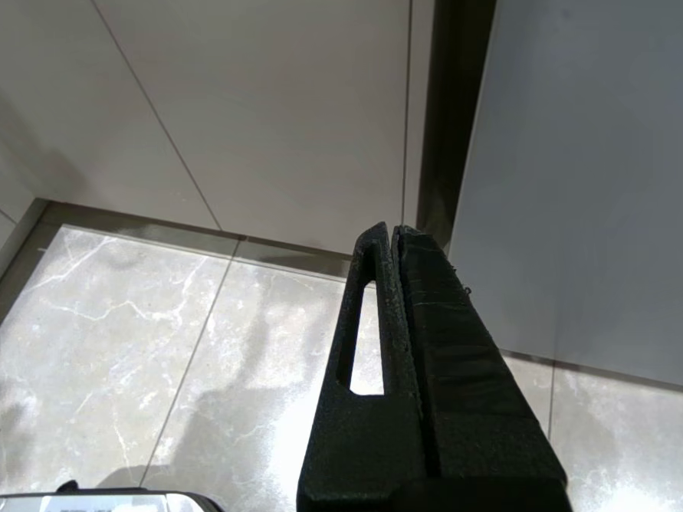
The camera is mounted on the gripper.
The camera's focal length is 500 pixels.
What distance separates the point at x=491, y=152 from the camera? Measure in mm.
414 mm

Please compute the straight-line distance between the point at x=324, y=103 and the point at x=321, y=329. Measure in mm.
456 mm

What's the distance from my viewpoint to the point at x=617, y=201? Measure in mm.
428 mm

